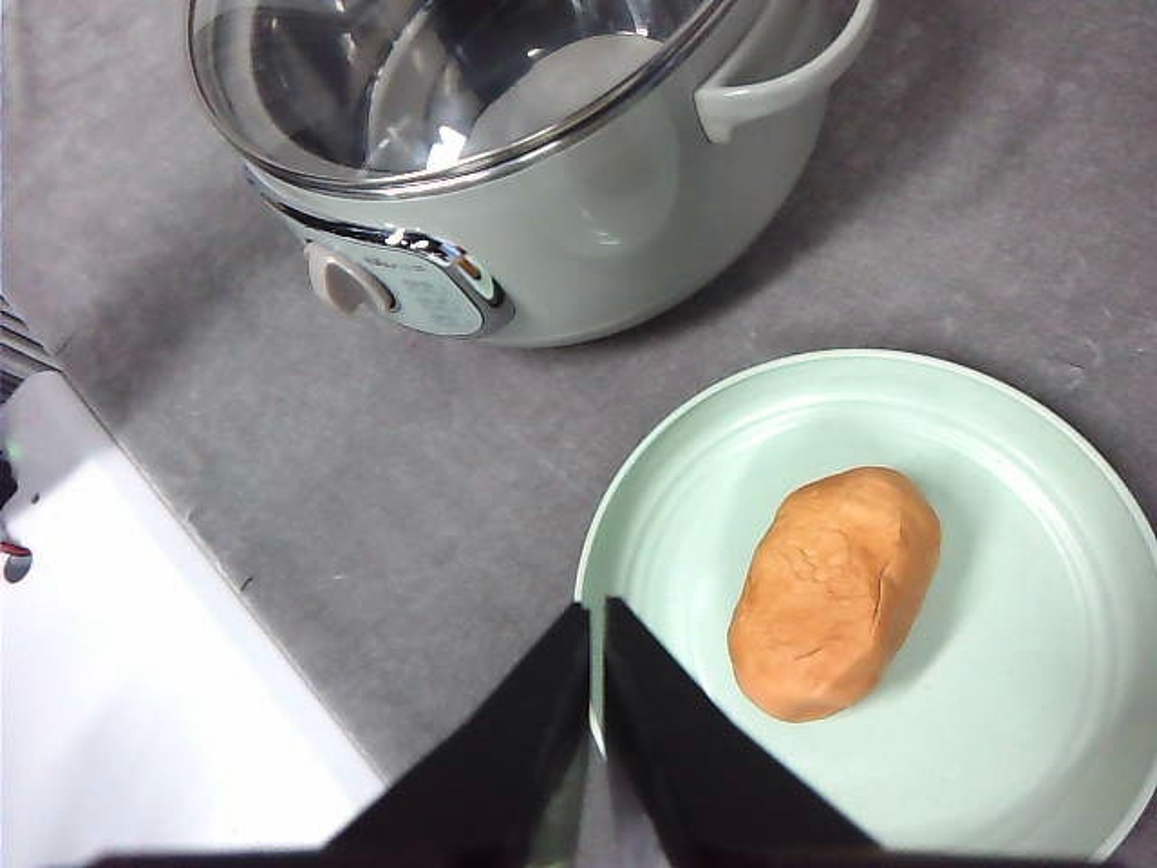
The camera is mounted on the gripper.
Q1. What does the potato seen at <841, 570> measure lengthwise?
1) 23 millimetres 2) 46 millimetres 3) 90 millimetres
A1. 3

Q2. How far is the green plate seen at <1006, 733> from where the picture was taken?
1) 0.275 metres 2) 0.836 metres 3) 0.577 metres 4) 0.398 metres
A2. 1

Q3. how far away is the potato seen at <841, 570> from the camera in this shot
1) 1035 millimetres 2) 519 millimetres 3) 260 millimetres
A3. 3

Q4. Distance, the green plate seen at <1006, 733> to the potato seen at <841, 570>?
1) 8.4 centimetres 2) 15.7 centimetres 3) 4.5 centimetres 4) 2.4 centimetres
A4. 1

